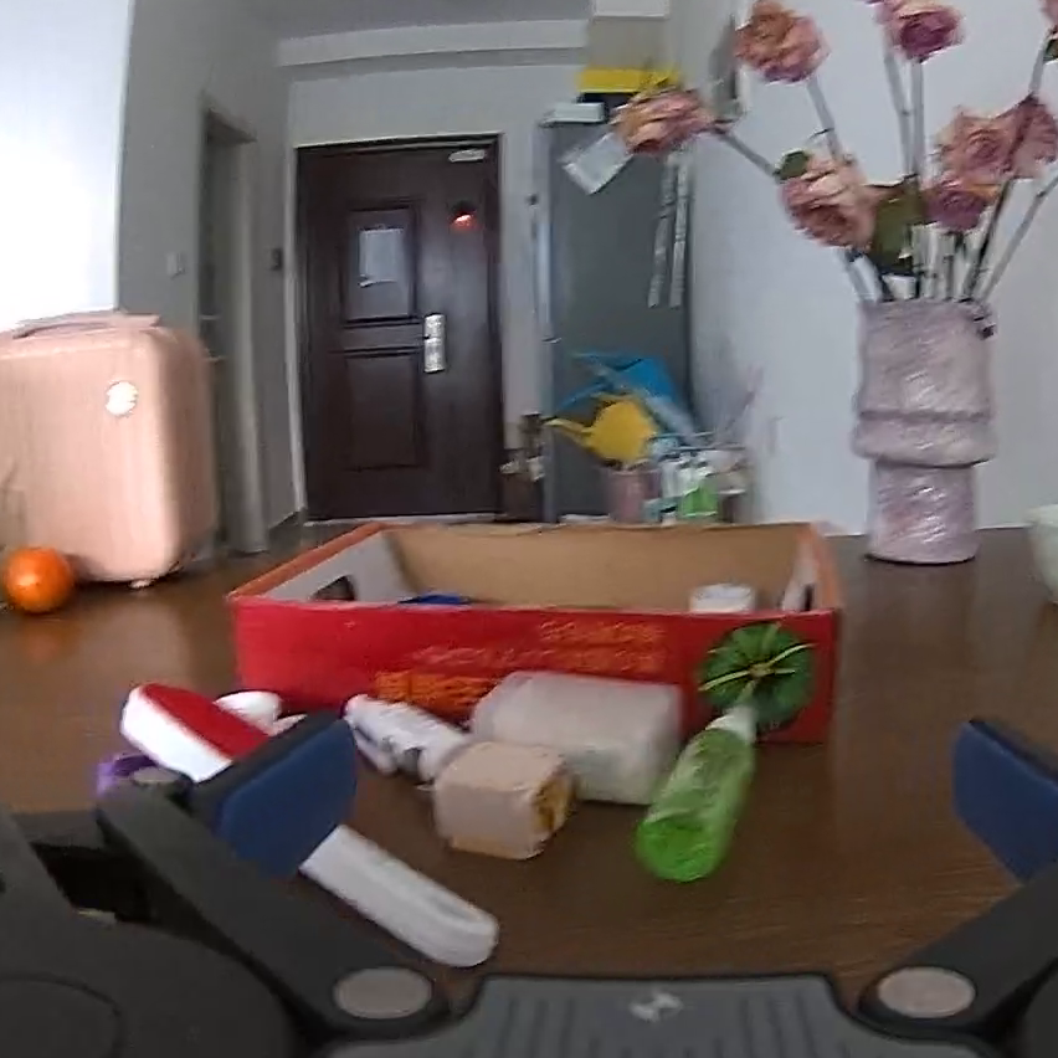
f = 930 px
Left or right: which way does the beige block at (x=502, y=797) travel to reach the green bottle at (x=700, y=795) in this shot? right
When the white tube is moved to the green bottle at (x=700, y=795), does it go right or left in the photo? right
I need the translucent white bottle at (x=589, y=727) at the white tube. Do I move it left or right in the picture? left
